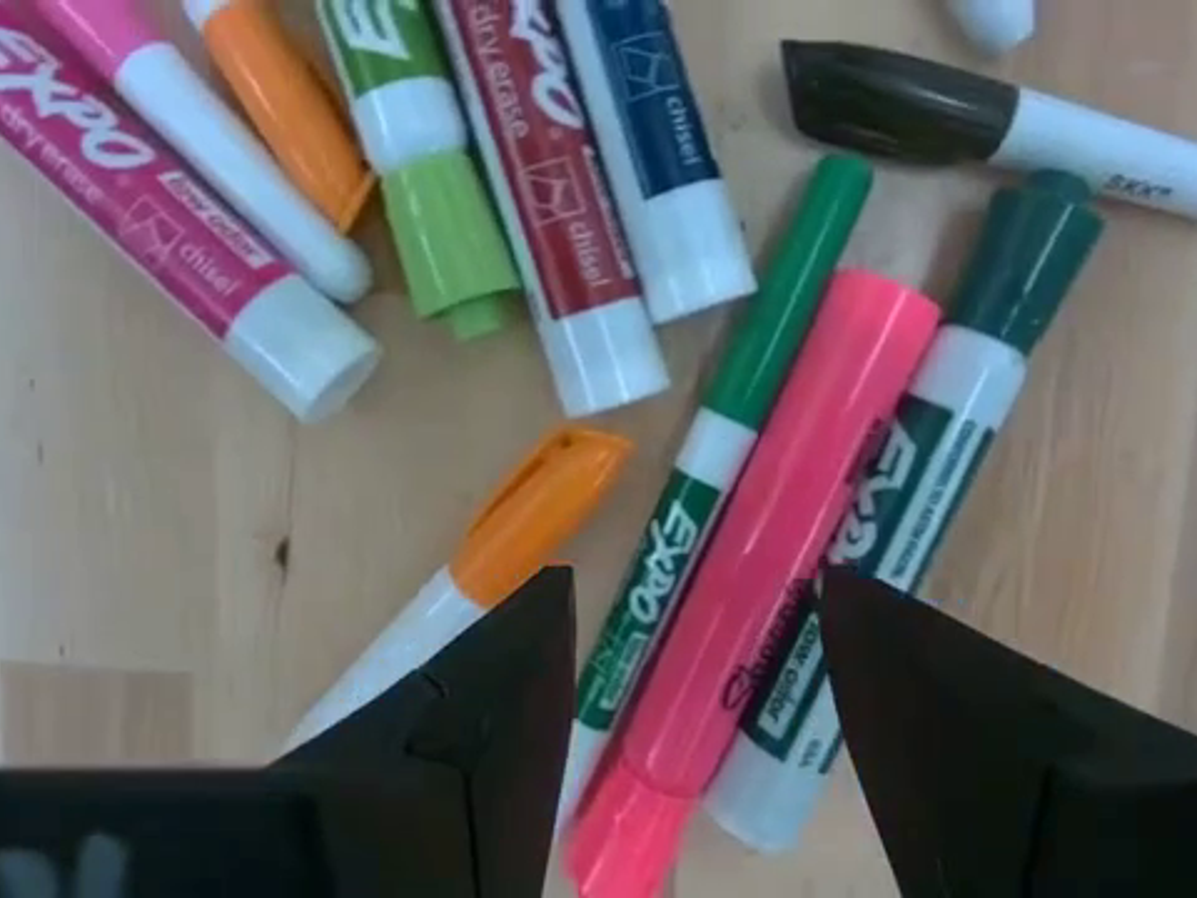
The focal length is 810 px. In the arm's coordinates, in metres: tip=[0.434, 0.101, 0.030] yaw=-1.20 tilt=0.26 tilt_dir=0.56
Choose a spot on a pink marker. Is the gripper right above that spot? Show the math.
Pink marker: at (749, 572)
Going straight down, the gripper lands at: (689, 546)
Offset right in the picture ≈ 0.010 m
Offset up in the picture ≈ -0.003 m
Picture right, in the arm's axes = (cos(yaw), sin(yaw)) = (cos(-1.20), sin(-1.20)) = (0.362, -0.932)
Picture up, in the arm's axes = (-sin(yaw), cos(yaw)) = (0.932, 0.362)
Move = offset right · picture right + offset up · picture up = 0.010 · (0.362, -0.932) + (-0.003) · (0.932, 0.362) = (0.001, -0.010) m
Target = tip + move = (0.434, 0.101) + (0.001, -0.010) = (0.435, 0.091) m
Length of the move = √(0.001² + (-0.010)²) = 0.010 m
Lined up (within 0.02 m)? 0.010 < 0.02, so yes
